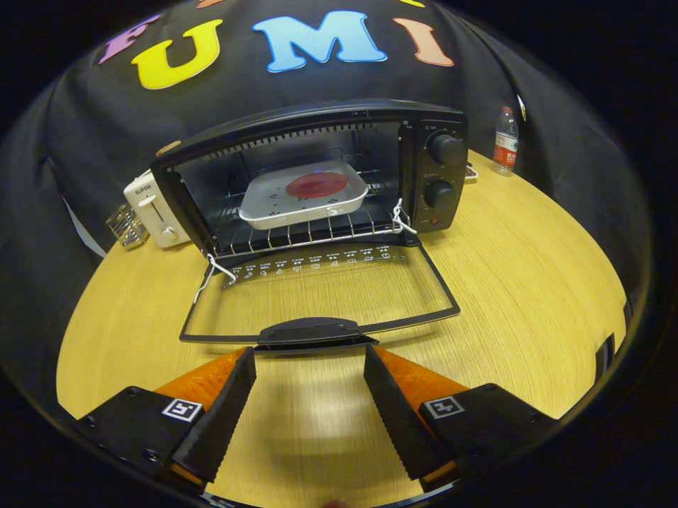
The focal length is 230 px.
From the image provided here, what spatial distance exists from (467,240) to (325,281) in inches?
8.06

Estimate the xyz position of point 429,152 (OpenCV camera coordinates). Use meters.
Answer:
(0.093, -0.115, 0.198)

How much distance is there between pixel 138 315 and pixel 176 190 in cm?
23.5

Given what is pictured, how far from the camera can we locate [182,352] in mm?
197

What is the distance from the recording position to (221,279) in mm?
273

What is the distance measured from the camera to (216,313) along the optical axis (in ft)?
0.77

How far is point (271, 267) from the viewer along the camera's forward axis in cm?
27.8

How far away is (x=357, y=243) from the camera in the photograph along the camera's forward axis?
0.941 ft

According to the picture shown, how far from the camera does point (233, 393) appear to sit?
0.09 metres

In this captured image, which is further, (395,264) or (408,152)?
(395,264)

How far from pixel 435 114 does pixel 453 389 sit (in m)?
0.24

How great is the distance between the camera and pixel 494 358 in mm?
162

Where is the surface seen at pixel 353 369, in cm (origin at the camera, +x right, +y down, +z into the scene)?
(1.5, 11.3, 17.6)

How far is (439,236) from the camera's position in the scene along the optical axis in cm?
29.6

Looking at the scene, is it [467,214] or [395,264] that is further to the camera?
[467,214]

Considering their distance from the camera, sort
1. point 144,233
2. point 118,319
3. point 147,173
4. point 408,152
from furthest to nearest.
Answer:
point 144,233, point 147,173, point 118,319, point 408,152

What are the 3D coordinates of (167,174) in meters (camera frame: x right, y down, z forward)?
(-0.174, -0.099, 0.179)

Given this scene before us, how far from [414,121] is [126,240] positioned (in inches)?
24.42

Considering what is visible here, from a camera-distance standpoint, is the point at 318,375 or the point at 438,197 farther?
the point at 438,197

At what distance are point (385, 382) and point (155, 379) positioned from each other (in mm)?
262

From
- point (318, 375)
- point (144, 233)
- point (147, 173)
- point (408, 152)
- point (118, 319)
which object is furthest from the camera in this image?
point (144, 233)

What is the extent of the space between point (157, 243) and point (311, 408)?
411 mm

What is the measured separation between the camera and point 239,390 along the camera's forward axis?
0.10 meters
